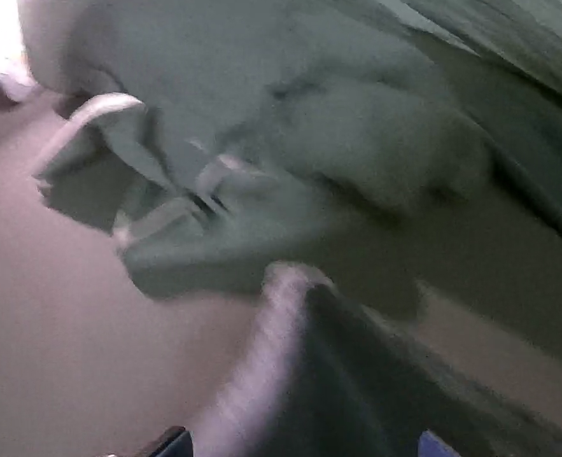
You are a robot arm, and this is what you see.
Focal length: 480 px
Question: How far from the camera would you say the spot at 99,346 is (mm)? Just the number.
Answer: 231

Question: Is the spot at 56,384 nearer to the point the photo was taken from than the spot at 309,39?
Answer: Yep

Question: What is the distance between the spot at 56,384 and the spot at 99,346, measured point to point (mm)? Just the number.
Answer: 31

